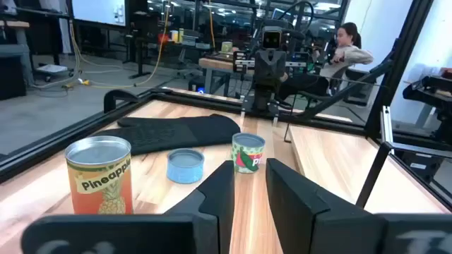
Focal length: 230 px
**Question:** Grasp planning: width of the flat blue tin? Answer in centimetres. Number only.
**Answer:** 6.0

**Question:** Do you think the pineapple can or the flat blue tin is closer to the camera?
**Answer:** pineapple can

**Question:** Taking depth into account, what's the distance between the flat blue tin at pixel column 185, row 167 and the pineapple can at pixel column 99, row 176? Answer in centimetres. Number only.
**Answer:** 15.1

